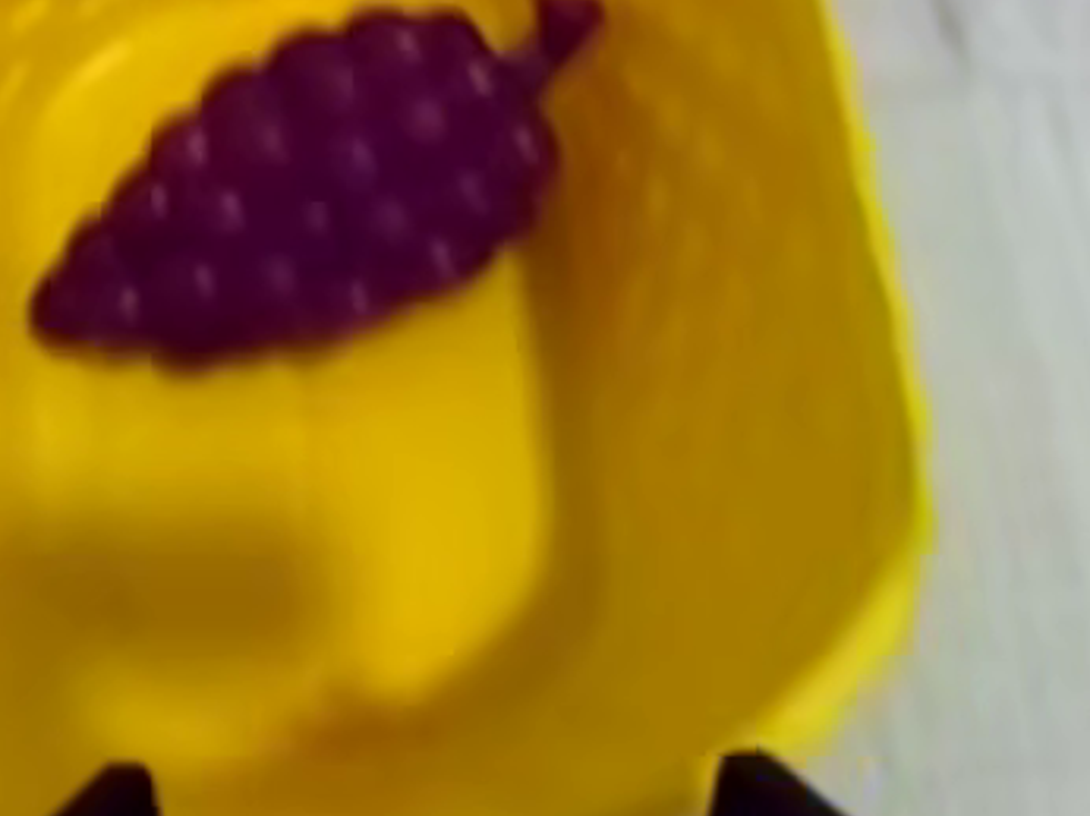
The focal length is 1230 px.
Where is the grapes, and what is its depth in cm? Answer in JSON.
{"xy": [310, 184], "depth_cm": 22.9}
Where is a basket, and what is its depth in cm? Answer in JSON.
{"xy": [779, 423], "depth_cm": 19.3}
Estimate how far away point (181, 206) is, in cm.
23.1
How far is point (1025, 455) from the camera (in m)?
0.27
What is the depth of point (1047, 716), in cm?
26.6
